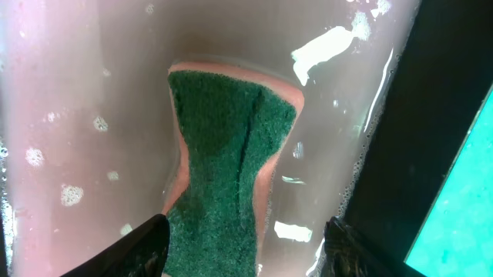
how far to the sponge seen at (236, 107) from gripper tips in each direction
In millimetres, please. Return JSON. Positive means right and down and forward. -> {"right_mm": -3, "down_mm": -43, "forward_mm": 15}
